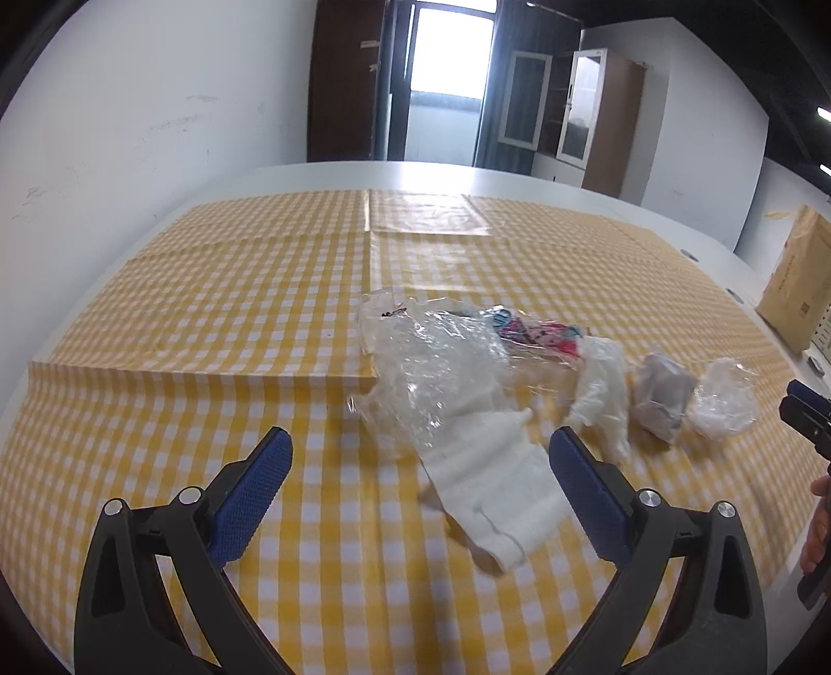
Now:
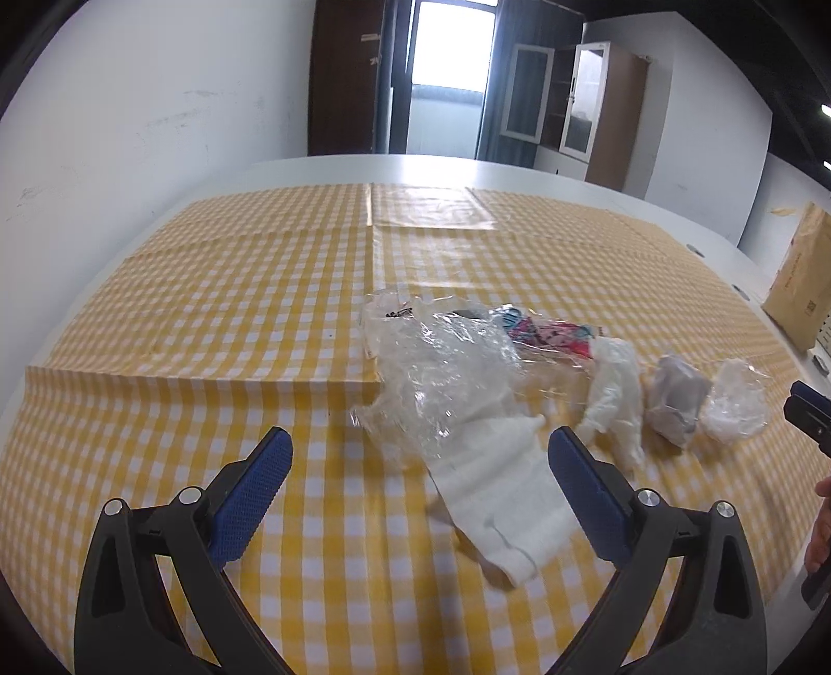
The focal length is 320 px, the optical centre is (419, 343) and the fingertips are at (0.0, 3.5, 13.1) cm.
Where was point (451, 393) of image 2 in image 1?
[442, 387]
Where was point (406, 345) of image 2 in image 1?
[400, 340]
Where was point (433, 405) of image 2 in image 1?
[425, 397]
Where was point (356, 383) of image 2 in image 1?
[353, 378]
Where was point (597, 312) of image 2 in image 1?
[587, 314]
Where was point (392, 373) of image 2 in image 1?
[386, 366]
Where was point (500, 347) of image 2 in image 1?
[488, 344]
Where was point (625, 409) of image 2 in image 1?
[611, 404]
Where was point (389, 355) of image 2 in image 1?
[384, 350]
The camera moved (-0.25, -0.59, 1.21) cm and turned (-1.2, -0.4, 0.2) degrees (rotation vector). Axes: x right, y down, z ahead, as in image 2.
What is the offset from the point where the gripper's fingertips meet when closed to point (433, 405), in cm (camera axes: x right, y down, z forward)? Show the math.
In image 1: (425, 397)
Lens distortion: small
With the camera's turn undone = (425, 397) rotated by (1.2, 0.4, -0.2) degrees = (427, 390)
Shift in y = 390 - 405 = -15 px
Pixels from centre = 390 - 343 = 47 px
Depth = (focal length × move down - pixels from centre × move ahead) / shift = (320 × (-0.59) - 47 × 1.21) / (-15) = (-188.8 - 56.87) / (-15) = -245.67 / (-15) = 16.4 cm
Right of the camera = (x - centre x) × depth / focal length = (433 - 419) × 16.4 / 320 = 0.7 cm
Down from the camera = (y - centre y) × depth / focal length = (405 - 343) × 16.4 / 320 = 3.2 cm
From the fingertips = (right, down, depth) - fingertips = (0.7, 3.2, 16.4) - (0.0, 3.5, 13.1) = (0.7, -0.3, 3.3) cm
Would the fingertips close on that exact spot? no
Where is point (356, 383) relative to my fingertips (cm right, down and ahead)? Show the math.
In image 1: (353, 378)
Lens distortion: small
With the camera's turn undone = (353, 378) rotated by (1.2, 0.4, -0.2) degrees = (356, 371)
Shift in y = 371 - 383 = -12 px
Pixels from centre = 371 - 343 = 28 px
Depth = (focal length × move down - pixels from centre × move ahead) / shift = (320 × (-0.59) - 28 × 1.21) / (-12) = (-188.8 - 33.88) / (-12) = -222.68 / (-12) = 18.6 cm
Right of the camera ≈ -3.8 cm
Down from the camera ≈ 2.4 cm
From the fingertips = (right, down, depth) - fingertips = (-3.8, 2.4, 18.6) - (0.0, 3.5, 13.1) = (-3.8, -1.1, 5.5) cm
Would the fingertips close on that exact spot? no
